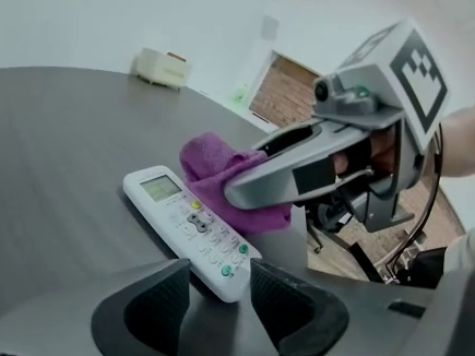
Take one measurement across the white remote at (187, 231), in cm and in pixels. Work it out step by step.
Real size ≈ 4.2 cm
Opposite edges: (171, 248), (209, 210)
Size in pixels = √((209 − 171)² + (248 − 210)²) = 54 px
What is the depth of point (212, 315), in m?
0.092
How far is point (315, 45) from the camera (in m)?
1.200
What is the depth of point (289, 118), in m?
1.620
